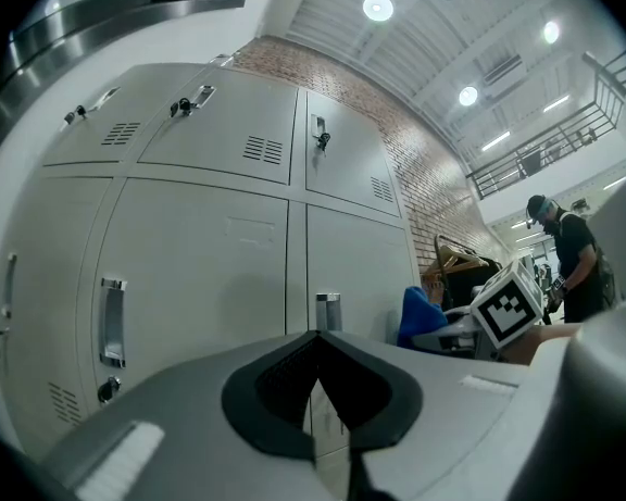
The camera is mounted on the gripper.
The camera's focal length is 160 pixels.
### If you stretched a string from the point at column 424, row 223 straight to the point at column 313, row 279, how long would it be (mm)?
1813 mm

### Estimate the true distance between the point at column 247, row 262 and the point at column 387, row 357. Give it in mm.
189 mm

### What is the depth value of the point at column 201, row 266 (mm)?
181 mm

